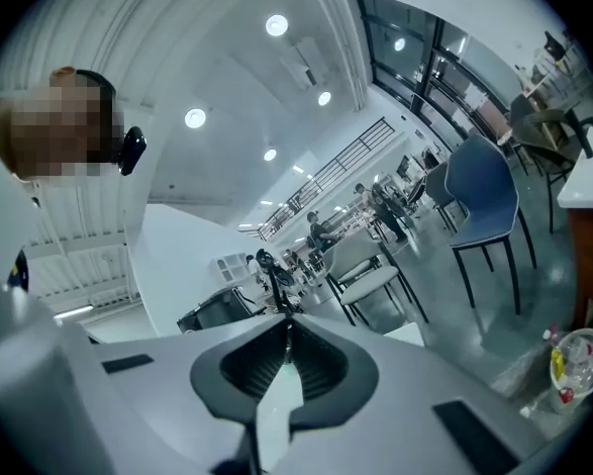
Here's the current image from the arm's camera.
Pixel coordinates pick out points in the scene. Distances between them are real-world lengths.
Distance of point [219, 271] relative to point [394, 227]?
Answer: 13 ft
How far is point [415, 262] from me, looking through this camera?
Answer: 5 ft
Could you estimate how far point [349, 182] is from the camera?
Answer: 17 ft
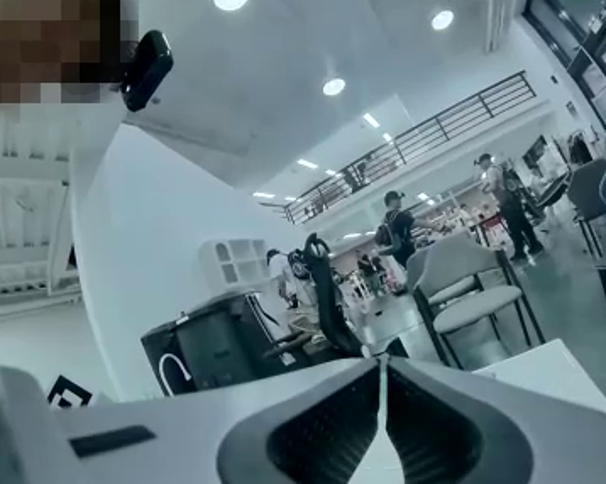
Distance of point [574, 77] relative to point [193, 259]?
Answer: 23 ft
How far is point [268, 288] from me, looking through this camera?
Answer: 12 ft
Could you estimate how far point [525, 80] is from the camera?
Answer: 12 ft
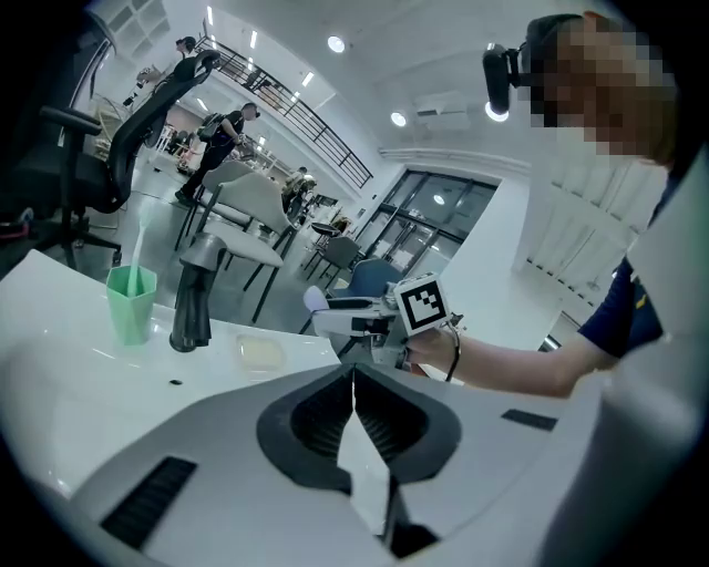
Distance of point [312, 133] relative to point [481, 259]?
Answer: 19 ft
How far is point [312, 133] from me, looking through this camera?
Answer: 14 ft
Could you estimate how far point [481, 259] is from the camera?
Answer: 9 ft
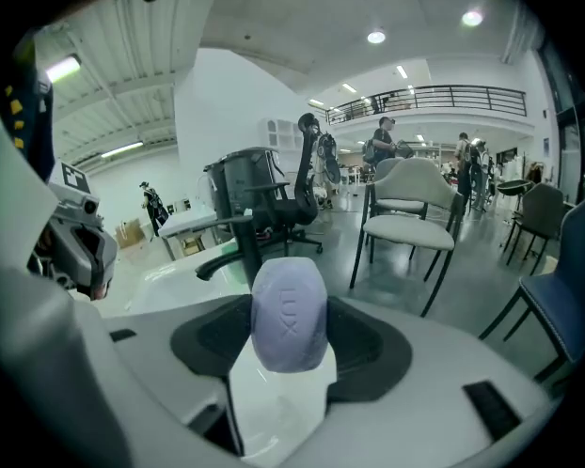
Distance of point [378, 164] relative to point [284, 230]?
Answer: 3 ft
How far is point [261, 233] from me, looking through this camera?
Answer: 5 ft
Could you estimate how far point [233, 167] is from the camera?
Answer: 5 ft
